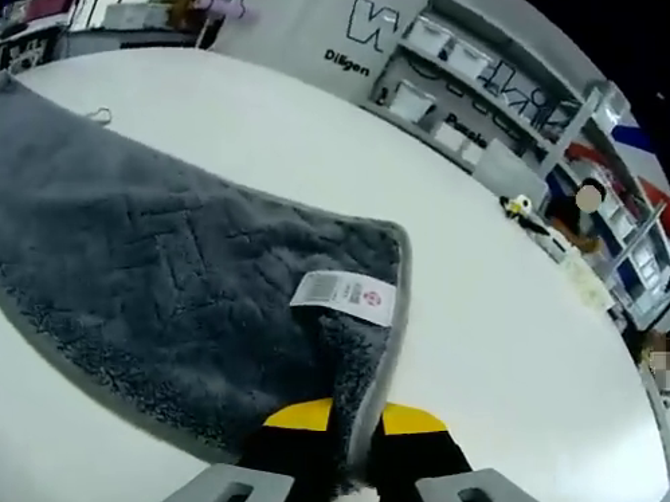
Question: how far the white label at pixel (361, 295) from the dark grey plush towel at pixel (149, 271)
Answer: 11.1 cm

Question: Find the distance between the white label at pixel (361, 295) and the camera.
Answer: That's 13.9 cm.

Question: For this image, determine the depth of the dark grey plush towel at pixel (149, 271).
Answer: The dark grey plush towel at pixel (149, 271) sits about 12.1 cm away.

